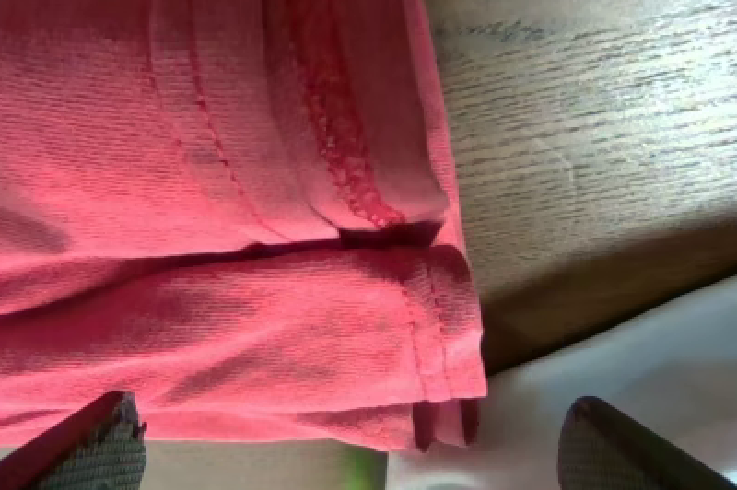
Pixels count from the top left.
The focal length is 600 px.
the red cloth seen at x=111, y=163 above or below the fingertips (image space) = above
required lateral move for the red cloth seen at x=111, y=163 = left
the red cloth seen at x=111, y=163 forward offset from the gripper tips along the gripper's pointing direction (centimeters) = 0.9
